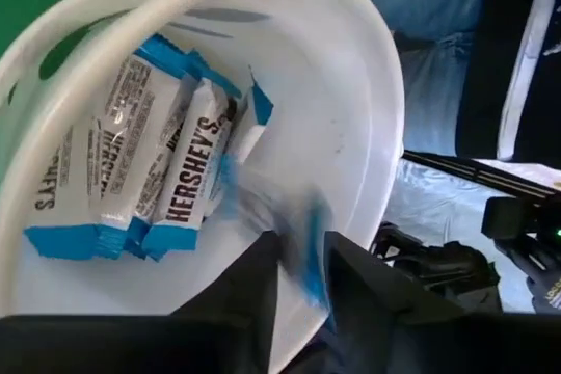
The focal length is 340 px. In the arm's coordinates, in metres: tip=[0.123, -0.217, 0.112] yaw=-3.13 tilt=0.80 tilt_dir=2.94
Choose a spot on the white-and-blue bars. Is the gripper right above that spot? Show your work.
White-and-blue bars: pixel (163, 156)
Going straight down, the gripper lands at: (182, 178)
Offset right in the image ~ -0.005 m
Offset up in the image ~ 0.010 m
Image right, in the arm's axes = (cos(yaw), sin(yaw)) = (cos(-3.13), sin(-3.13)) = (-1.000, -0.012)
Image up, in the arm's axes = (-sin(yaw), cos(yaw)) = (0.012, -1.000)
Move = offset right * image right + offset up * image up = -0.005 * (-1.000, -0.012) + 0.010 * (0.012, -1.000) = (0.005, -0.010) m
Goal = tip + move = (0.123, -0.217) + (0.005, -0.010) = (0.128, -0.227) m
Length of the move = sqrt(0.005**2 + (-0.010)**2) = 0.011 m
Lined up (within 0.02 m)? 0.011 < 0.02, so yes
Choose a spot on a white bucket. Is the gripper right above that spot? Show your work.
White bucket: pixel (355, 124)
Going straight down, the gripper lands at: (182, 178)
Offset right in the image ~ 0.057 m
Offset up in the image ~ 0.023 m
Image right, in the arm's axes = (cos(yaw), sin(yaw)) = (cos(-3.13), sin(-3.13)) = (-1.000, -0.012)
Image up, in the arm's axes = (-sin(yaw), cos(yaw)) = (0.012, -1.000)
Move = offset right * image right + offset up * image up = 0.057 * (-1.000, -0.012) + 0.023 * (0.012, -1.000) = (-0.057, -0.024) m
Goal = tip + move = (0.123, -0.217) + (-0.057, -0.024) = (0.066, -0.241) m
Length of the move = sqrt((-0.057)**2 + (-0.024)**2) = 0.062 m
Lined up (within 0.02 m)? 0.062 >= 0.02, so no
